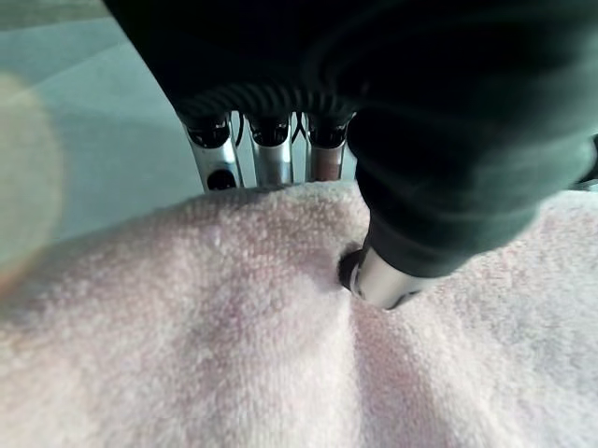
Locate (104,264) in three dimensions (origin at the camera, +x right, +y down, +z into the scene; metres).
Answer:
(-0.097, 0.011, 0.141)

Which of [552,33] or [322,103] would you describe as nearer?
[552,33]

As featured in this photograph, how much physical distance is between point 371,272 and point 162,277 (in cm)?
10.0

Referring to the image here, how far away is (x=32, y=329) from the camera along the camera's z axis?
131mm

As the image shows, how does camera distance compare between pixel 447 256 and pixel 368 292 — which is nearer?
pixel 447 256

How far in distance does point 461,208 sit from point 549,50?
0.028 m

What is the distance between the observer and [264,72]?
0.206ft

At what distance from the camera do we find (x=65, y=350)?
0.441ft

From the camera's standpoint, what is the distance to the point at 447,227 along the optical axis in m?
0.065

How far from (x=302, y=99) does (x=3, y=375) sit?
17.0 cm

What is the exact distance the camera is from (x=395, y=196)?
6.9cm

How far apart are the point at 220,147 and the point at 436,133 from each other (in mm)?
103

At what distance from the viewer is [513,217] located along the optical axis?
0.063m

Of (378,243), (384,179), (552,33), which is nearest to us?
(552,33)

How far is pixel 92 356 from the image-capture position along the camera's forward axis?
0.137m

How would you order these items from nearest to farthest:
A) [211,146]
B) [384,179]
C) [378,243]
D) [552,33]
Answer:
[552,33]
[384,179]
[378,243]
[211,146]

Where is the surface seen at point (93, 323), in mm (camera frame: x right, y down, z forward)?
(-99, 39, 137)

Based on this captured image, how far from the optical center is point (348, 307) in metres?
0.136

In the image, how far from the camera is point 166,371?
142 mm

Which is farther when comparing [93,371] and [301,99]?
[93,371]

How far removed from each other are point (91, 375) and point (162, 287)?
0.169 feet

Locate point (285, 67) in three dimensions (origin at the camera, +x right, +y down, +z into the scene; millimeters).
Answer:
(-4, -35, 60)

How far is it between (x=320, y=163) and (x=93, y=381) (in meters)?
0.150
